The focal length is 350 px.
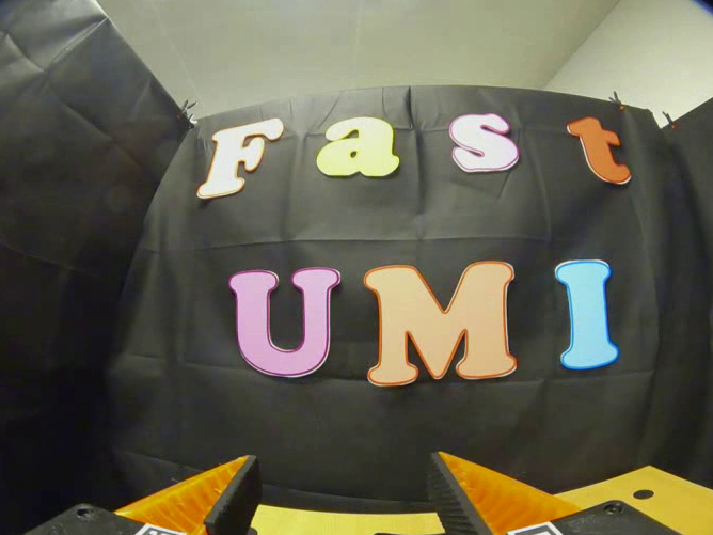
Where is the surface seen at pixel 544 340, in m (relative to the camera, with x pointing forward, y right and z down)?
(0.643, 0.416, 0.172)

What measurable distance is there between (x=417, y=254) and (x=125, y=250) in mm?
817

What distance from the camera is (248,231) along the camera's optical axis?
87.3cm

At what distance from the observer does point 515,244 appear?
713 mm

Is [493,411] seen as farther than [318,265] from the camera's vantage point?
No

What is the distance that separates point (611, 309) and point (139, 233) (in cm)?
131.3

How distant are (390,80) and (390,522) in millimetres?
2387

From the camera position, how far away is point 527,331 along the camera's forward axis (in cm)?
65.6

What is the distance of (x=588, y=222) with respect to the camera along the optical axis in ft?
2.252

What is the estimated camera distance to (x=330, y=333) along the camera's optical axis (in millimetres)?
737

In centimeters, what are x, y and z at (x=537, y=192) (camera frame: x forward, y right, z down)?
(73.3, 44.6, -21.8)

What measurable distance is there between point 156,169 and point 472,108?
3.276ft

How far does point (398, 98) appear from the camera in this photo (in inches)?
36.29

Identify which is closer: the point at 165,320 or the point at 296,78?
the point at 165,320

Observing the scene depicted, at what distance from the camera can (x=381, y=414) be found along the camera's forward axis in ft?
2.176

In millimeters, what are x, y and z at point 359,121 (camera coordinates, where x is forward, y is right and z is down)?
(915, 10, -493)

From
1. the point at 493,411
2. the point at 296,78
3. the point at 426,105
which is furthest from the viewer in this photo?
the point at 296,78

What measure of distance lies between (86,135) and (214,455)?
98.5 centimetres

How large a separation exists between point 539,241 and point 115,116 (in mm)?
1138

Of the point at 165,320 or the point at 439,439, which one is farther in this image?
the point at 165,320

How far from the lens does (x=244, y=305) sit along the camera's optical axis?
0.802 m

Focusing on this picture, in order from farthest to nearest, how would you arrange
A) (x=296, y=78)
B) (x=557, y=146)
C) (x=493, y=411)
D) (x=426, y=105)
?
1. (x=296, y=78)
2. (x=426, y=105)
3. (x=557, y=146)
4. (x=493, y=411)

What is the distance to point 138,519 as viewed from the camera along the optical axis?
0.058 m
